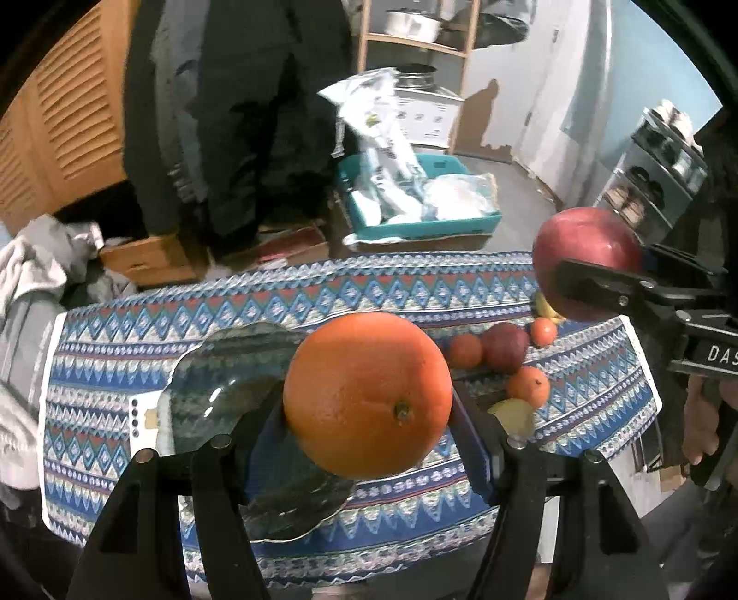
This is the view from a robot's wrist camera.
Could you check if the spot at pixel <512, 226> is closer to the camera than 86 cm?
nope
What distance separates the spot at pixel <482, 97> from the spot at pixel <512, 226>? Report lengths in centimeters. Tell me briefly.
roughly 85.0 cm
17 cm — is the spot at pixel <427, 273> closer than that to the camera?
nope
